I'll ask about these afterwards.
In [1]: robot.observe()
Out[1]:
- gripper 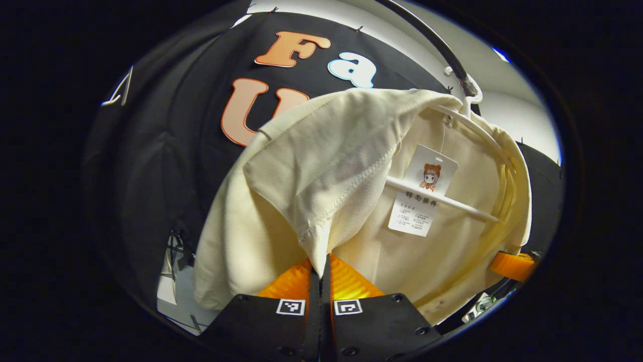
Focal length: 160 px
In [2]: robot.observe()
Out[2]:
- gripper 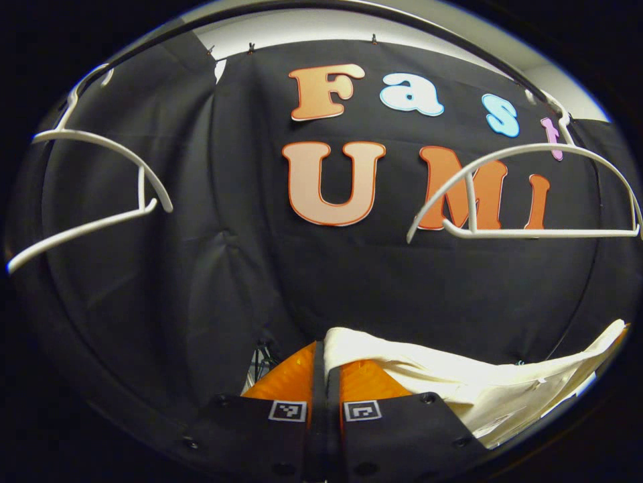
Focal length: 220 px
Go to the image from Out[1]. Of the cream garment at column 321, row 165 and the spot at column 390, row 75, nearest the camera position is the cream garment at column 321, row 165.
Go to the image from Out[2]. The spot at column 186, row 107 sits fifty-three centimetres from the camera.
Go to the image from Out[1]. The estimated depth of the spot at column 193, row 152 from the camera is sixty centimetres.
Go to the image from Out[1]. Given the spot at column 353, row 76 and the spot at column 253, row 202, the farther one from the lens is the spot at column 353, row 76.
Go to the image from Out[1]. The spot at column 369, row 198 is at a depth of eleven centimetres.
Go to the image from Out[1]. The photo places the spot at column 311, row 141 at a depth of twelve centimetres.
